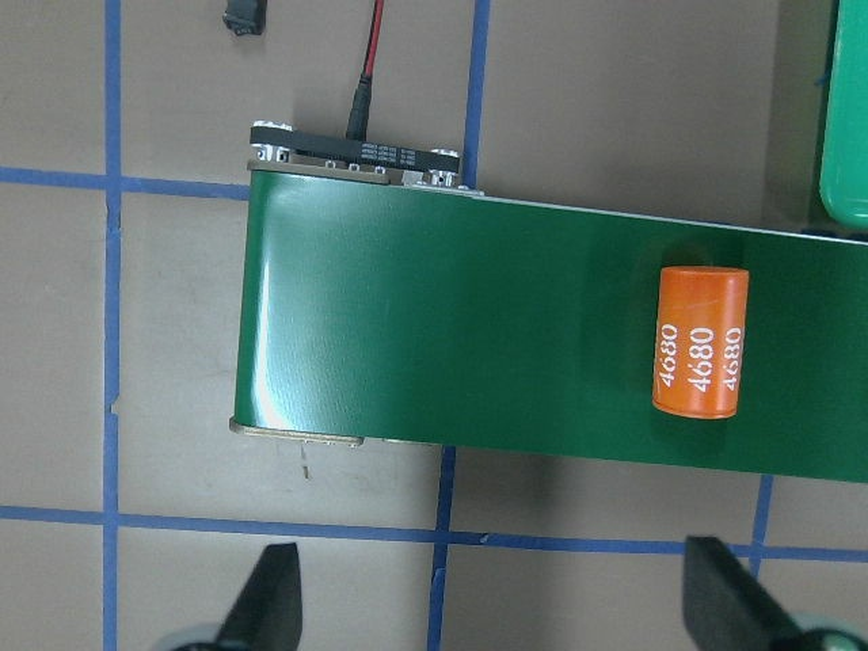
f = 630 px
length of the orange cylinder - 8.1 centimeters.
